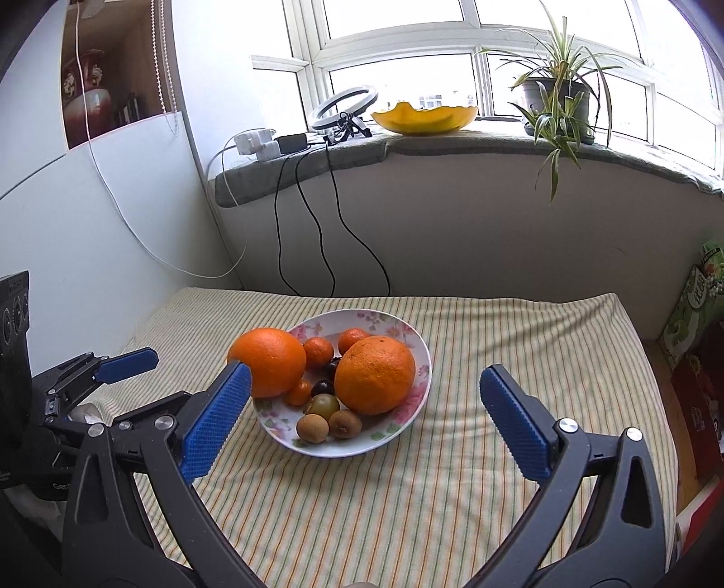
<question>For my depth test, please say which of the surface at x=512, y=193 and the surface at x=286, y=517 is the farther object.</question>
<answer>the surface at x=512, y=193</answer>
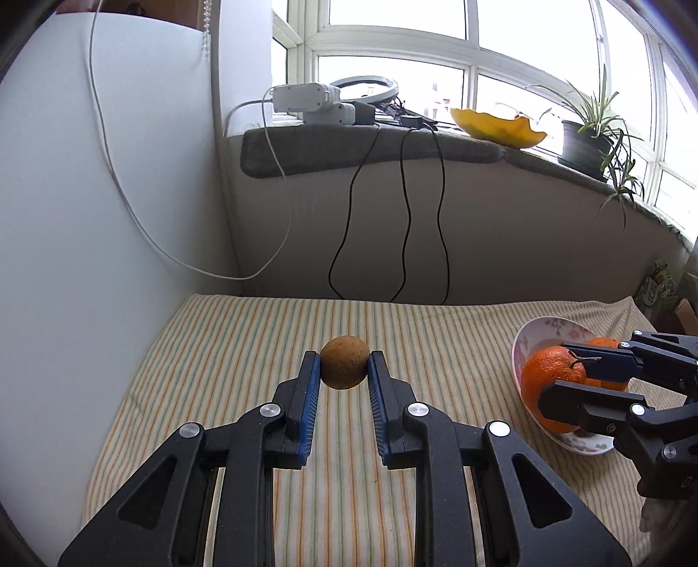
<question>For my depth test, please say which of the surface at x=302, y=76 and the surface at x=500, y=179 is the farther object.</question>
<answer>the surface at x=302, y=76</answer>
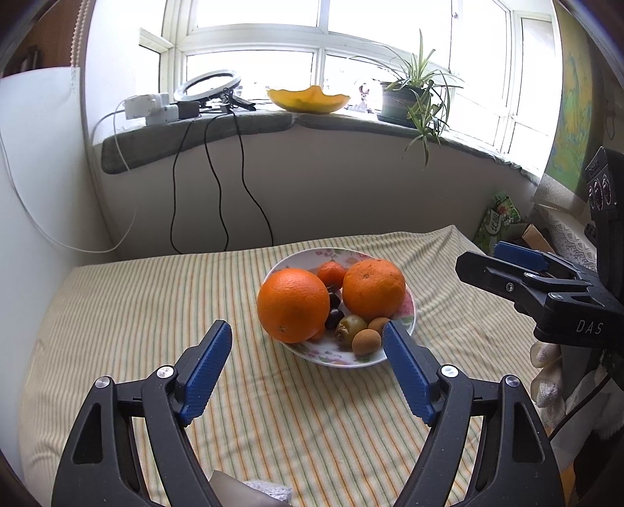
<question>For my depth test, please say which of the surface at x=201, y=220 and the surface at x=396, y=277 is the farther object.</question>
<answer>the surface at x=201, y=220</answer>
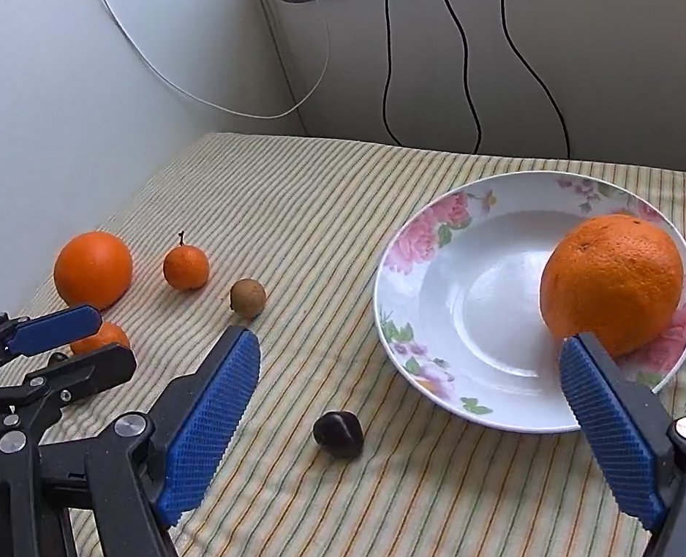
<question>For my depth test, please say which of the surface at x=45, y=199 and the surface at x=114, y=509 is the farther object.</question>
<answer>the surface at x=45, y=199</answer>
